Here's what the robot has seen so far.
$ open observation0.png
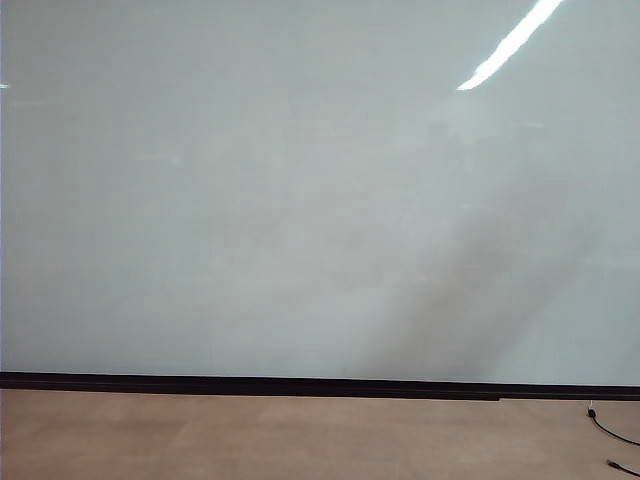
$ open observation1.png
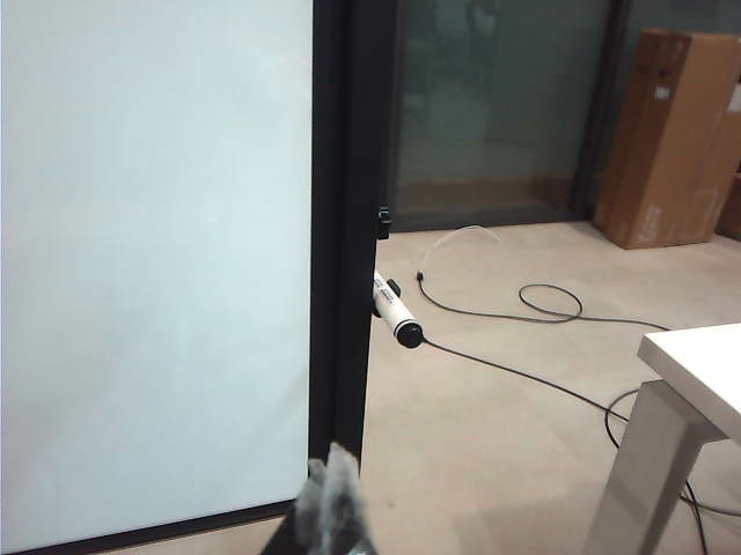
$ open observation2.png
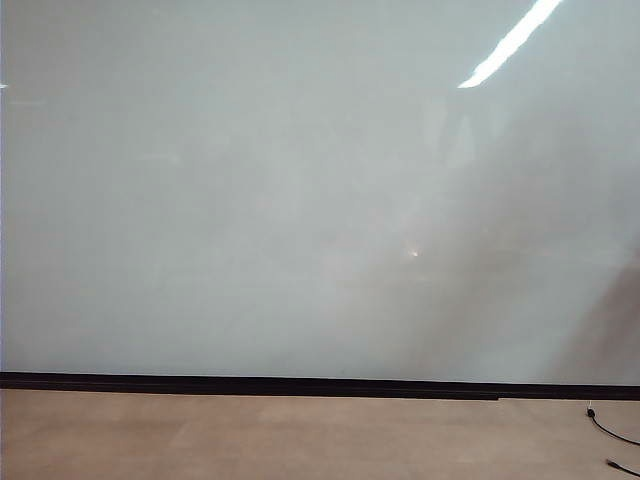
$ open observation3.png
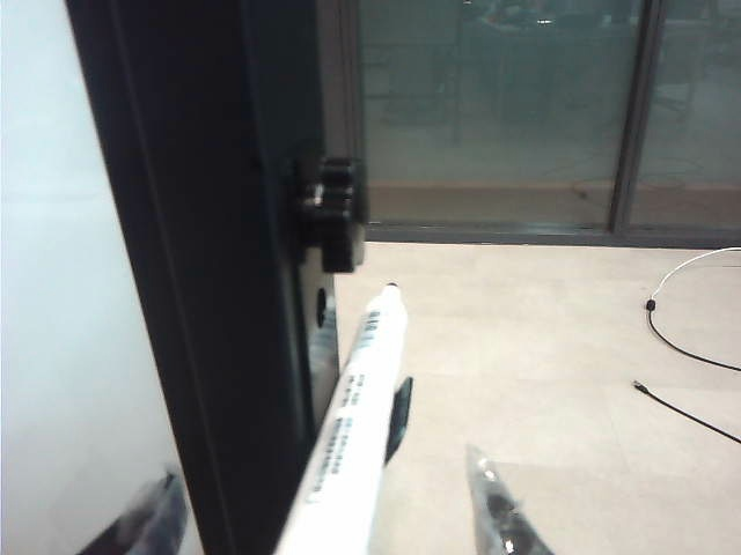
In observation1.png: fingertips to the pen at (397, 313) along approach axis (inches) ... 7.1
